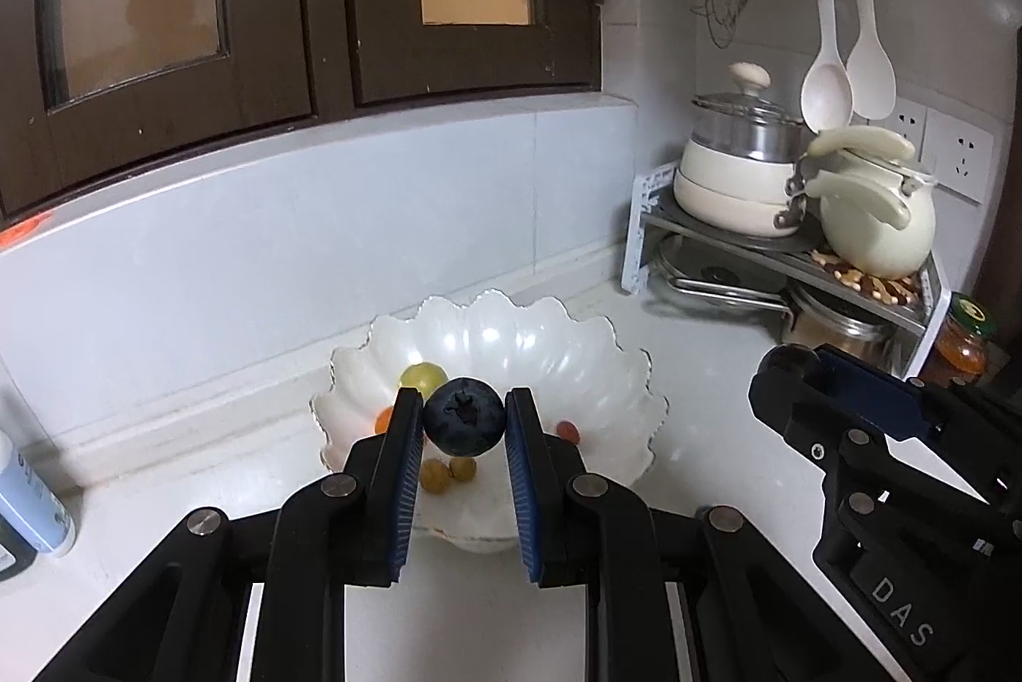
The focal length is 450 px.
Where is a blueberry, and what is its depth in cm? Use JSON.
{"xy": [466, 411], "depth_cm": 11.6}
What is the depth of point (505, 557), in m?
0.29
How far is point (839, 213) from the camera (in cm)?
35.7
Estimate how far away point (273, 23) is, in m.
0.34
